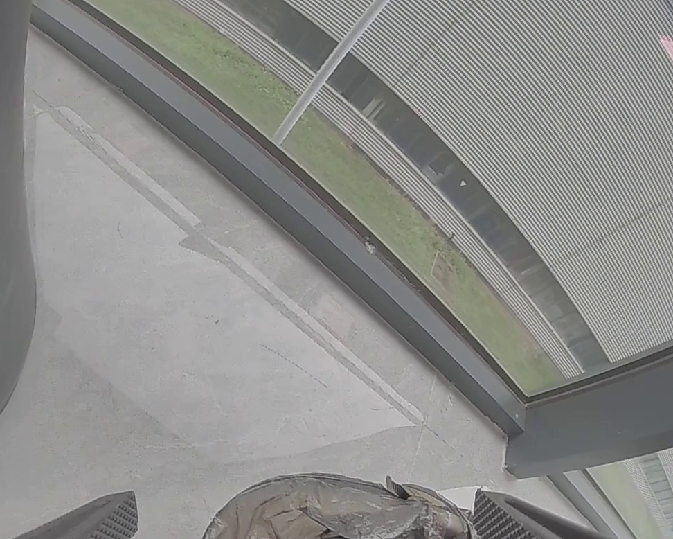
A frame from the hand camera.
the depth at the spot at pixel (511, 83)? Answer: 0.442 meters
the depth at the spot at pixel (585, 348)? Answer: 0.625 meters
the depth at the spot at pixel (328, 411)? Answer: 0.444 meters
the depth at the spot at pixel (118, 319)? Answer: 0.335 meters
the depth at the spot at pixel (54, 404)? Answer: 0.259 meters
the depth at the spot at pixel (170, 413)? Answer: 0.326 meters
